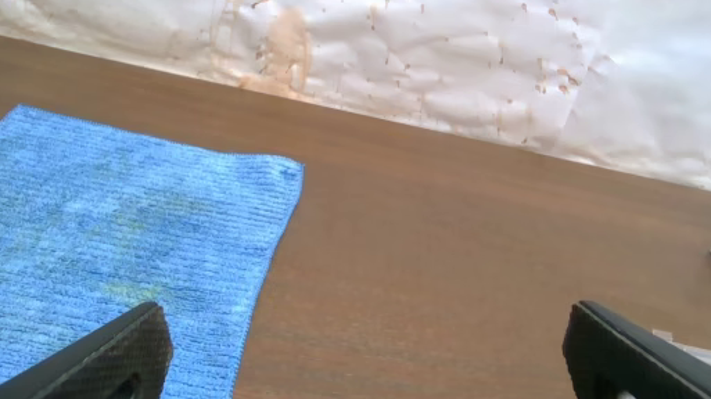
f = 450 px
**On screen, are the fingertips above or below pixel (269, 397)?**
Above.

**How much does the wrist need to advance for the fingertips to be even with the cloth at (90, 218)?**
20.5 cm forward.

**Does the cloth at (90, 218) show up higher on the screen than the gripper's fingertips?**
Yes.

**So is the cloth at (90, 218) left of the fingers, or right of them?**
left

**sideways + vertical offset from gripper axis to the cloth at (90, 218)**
21.8 cm left, then 11.6 cm down.

